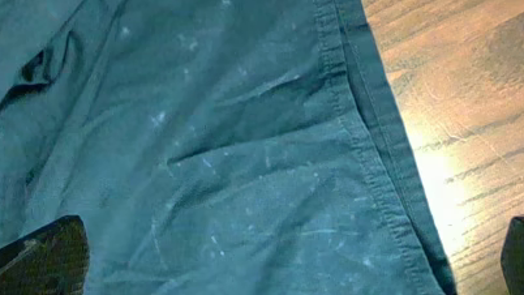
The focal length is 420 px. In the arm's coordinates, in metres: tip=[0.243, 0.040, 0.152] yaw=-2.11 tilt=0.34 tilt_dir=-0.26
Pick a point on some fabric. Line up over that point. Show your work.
Fabric: pixel (154, 97)
Spot straight below the gripper: (320, 128)
Offset right in the image ≈ -0.093 m
Offset up in the image ≈ 0.019 m
Image right, in the arm's axes = (cos(yaw), sin(yaw)) = (cos(-2.11), sin(-2.11)) = (-0.513, -0.858)
Image up, in the arm's axes = (-sin(yaw), cos(yaw)) = (0.858, -0.513)
Move = offset right * image right + offset up * image up = -0.093 * (-0.513, -0.858) + 0.019 * (0.858, -0.513) = (0.064, 0.070) m
Goal = tip + move = (0.243, 0.040) + (0.064, 0.070) = (0.307, 0.110) m
Length of the move = sqrt(0.064^2 + 0.070^2) = 0.095 m
Lined up to begin with (within 0.02 m)? 0.095 >= 0.02, so no
